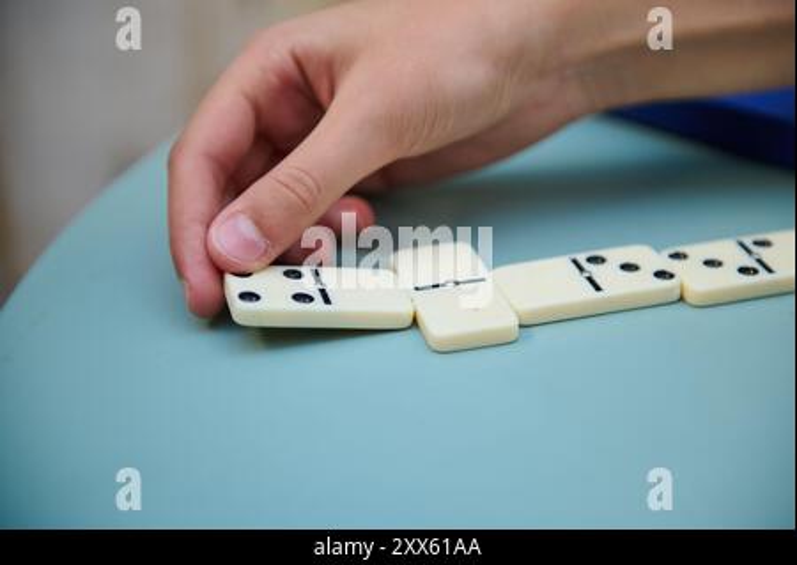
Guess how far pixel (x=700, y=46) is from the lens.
40.5 cm
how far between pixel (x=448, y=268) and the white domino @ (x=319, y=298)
3.9 cm
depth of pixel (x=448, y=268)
35.6 cm
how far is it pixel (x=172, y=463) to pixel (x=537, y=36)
16.1 cm
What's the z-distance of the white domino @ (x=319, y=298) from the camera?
33.6 cm
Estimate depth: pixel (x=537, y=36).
37.8 cm
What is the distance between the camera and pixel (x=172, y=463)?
29.9 cm
